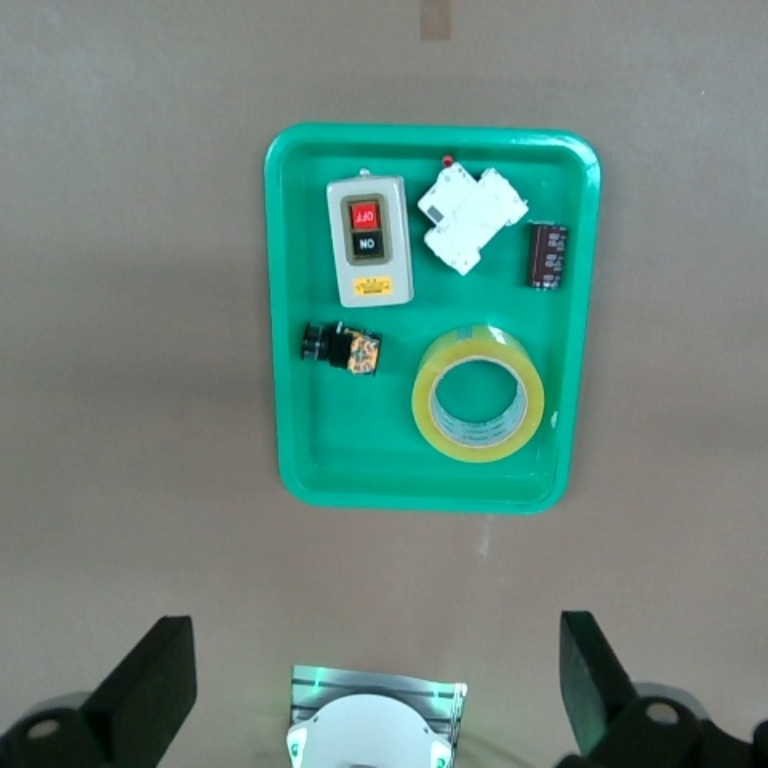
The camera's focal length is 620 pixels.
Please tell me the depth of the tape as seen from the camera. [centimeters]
Approx. 56.8 cm
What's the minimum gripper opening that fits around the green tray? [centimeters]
Approx. 26.4 cm
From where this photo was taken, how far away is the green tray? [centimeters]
Approx. 52.9 cm
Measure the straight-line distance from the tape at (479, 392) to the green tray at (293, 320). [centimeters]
Approx. 17.7 cm
